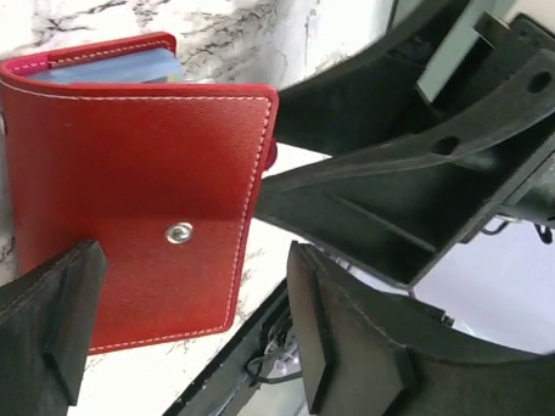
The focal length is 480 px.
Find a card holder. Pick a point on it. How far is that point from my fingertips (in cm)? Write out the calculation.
Where the fingertips would meet: at (192, 253), depth ≈ 14.9 cm
Card holder: at (146, 169), depth ≈ 14.0 cm
Ahead = object depth - fingertip depth = 14.0 - 14.9 = -0.9 cm
Right of the fingertips ≈ -1.3 cm
Down from the fingertips ≈ -2.6 cm
Straight-line distance = sqrt(ahead^2 + right^2 + down^2) = sqrt((-0.9)^2 + (-1.3)^2 + (-2.6)^2) = 3.0 cm
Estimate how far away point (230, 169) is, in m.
0.15
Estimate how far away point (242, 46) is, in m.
0.24
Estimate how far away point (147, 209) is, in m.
0.15
